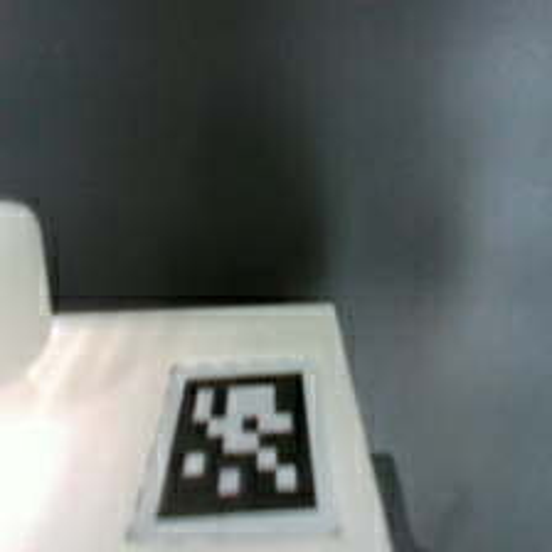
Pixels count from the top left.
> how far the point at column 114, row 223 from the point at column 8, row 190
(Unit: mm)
22 millimetres
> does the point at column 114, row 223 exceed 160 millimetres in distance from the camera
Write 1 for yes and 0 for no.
0
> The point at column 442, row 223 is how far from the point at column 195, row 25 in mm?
63 millimetres
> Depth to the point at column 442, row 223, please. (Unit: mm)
95 millimetres
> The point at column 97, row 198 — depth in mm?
86 millimetres
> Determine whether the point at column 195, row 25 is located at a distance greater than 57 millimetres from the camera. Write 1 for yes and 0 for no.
1
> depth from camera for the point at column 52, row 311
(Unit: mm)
90 millimetres
